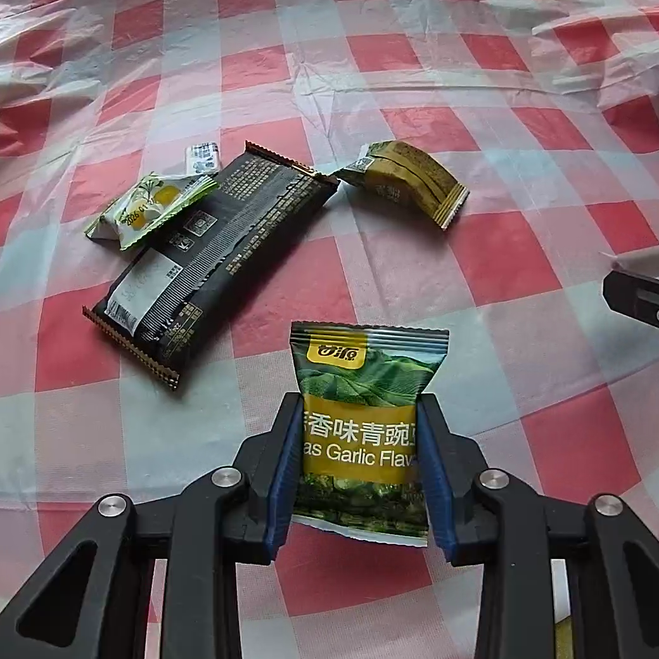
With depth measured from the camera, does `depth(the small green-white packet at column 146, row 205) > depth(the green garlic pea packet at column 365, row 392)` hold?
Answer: Yes.
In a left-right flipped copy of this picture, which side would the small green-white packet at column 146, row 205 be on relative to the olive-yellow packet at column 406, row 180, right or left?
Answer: Right.
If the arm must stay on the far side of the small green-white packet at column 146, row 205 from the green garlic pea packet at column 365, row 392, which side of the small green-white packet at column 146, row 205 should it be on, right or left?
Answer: Left.
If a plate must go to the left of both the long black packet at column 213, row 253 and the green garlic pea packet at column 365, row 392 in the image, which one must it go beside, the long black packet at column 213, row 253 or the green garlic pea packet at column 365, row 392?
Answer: The long black packet.
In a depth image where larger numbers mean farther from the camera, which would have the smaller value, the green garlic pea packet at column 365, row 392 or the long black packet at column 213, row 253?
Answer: The green garlic pea packet.
